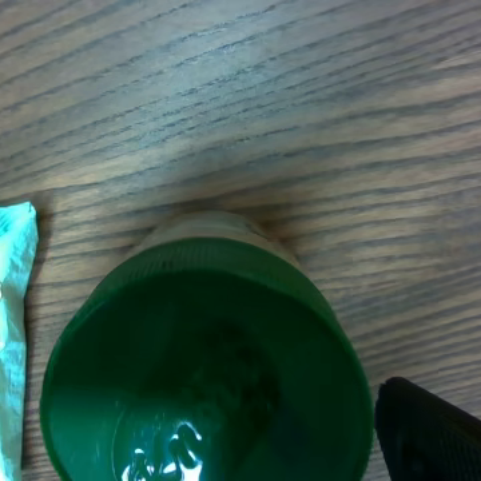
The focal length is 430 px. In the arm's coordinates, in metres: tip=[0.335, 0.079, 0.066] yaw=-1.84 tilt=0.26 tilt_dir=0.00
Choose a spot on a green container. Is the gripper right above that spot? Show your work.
Green container: pixel (209, 361)
Spot straight below the gripper: (177, 397)
Offset right in the image ≈ 0.007 m
Offset up in the image ≈ 0.016 m
Image right, in the arm's axes = (cos(yaw), sin(yaw)) = (cos(-1.84), sin(-1.84)) = (-0.266, -0.964)
Image up, in the arm's axes = (-sin(yaw), cos(yaw)) = (0.964, -0.266)
Move = offset right × image right + offset up × image up = 0.007 × (-0.266, -0.964) + 0.016 × (0.964, -0.266) = (0.014, -0.011) m
Goal = tip + move = (0.335, 0.079) + (0.014, -0.011) = (0.349, 0.068) m
Length of the move = √(0.014² + (-0.011)²) = 0.018 m
Lined up (within 0.02 m)? 0.018 < 0.02, so yes
